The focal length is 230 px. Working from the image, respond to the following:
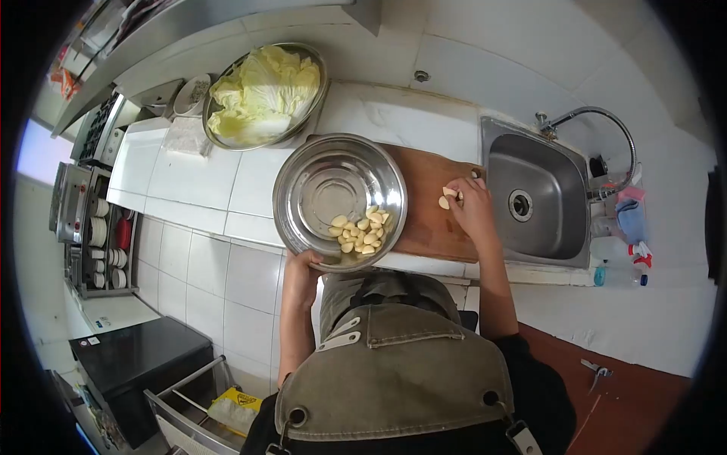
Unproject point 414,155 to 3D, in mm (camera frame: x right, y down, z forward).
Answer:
(100, -153, 486)

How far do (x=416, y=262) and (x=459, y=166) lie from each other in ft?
0.789

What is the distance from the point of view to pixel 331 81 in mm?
529

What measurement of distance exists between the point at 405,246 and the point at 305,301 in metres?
0.232

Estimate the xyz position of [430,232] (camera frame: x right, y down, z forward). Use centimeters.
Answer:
(12.7, 1.5, 46.6)

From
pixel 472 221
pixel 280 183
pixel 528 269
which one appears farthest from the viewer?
pixel 528 269

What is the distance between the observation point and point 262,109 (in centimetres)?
37.4

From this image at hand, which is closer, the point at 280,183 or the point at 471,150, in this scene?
the point at 280,183

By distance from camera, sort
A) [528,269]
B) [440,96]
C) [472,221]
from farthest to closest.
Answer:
1. [440,96]
2. [528,269]
3. [472,221]

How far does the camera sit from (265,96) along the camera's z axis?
1.188 feet

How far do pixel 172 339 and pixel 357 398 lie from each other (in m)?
1.854

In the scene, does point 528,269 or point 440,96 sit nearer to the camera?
point 528,269

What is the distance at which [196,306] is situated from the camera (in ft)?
4.272

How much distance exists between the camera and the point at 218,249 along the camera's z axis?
132.6 centimetres

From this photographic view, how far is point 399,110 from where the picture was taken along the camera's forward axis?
1.710ft

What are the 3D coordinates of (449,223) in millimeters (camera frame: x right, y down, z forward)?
(169, -3, 468)

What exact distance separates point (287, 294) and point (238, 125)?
13.09 inches

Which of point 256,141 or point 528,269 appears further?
point 528,269

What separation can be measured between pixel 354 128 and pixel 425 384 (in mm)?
515

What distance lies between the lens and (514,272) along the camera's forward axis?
1.589 ft

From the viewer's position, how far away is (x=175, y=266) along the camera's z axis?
1306 millimetres

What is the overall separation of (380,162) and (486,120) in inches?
14.86

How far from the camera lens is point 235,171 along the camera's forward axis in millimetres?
506
